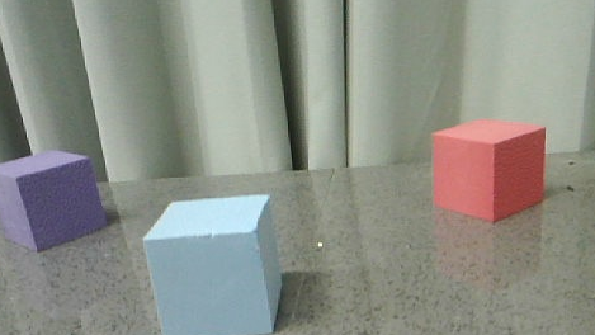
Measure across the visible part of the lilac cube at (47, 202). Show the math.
Actual size: about 7.6 cm
Opposite edges: (34, 155), (58, 242)
Size in the image = sqrt((58 - 34)^2 + (242 - 155)^2) = 90 px
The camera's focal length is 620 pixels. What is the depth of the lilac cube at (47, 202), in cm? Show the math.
Distance = focal length * actual size / size in the image = 620 * 7.6 / 90 = 52.4 cm
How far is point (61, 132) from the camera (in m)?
0.666
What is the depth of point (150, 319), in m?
0.371
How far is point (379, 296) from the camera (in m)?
0.372
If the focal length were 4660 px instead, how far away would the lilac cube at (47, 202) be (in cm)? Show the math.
Distance = focal length * actual size / size in the image = 4660 * 7.6 / 90 = 393.5 cm
